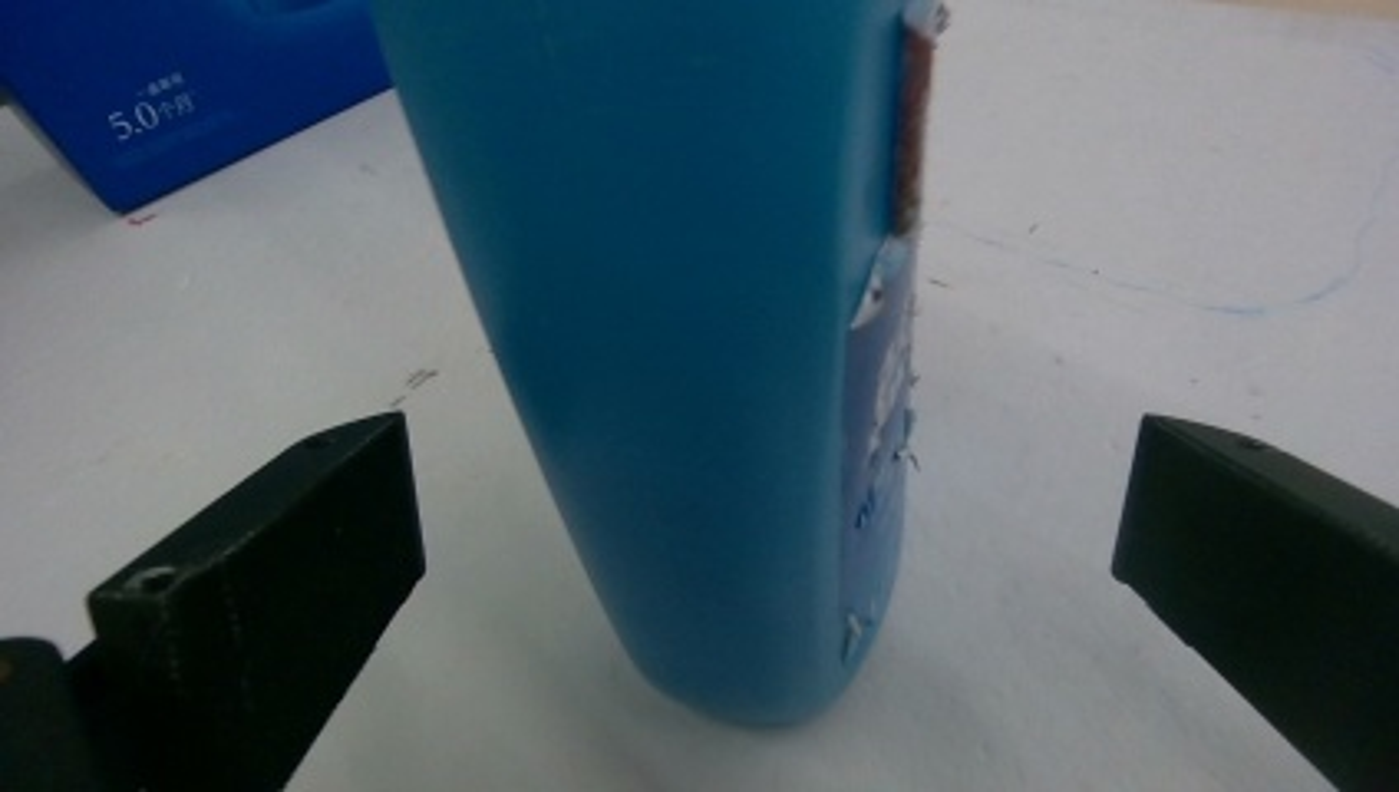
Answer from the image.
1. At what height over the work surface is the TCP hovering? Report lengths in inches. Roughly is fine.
2 inches
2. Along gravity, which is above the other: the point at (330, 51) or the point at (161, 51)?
The point at (161, 51)
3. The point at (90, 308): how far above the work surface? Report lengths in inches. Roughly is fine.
0 inches
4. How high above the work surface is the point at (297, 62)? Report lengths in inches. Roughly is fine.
1 inch
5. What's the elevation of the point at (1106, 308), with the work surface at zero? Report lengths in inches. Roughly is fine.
0 inches
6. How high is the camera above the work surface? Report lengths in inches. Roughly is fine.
5 inches
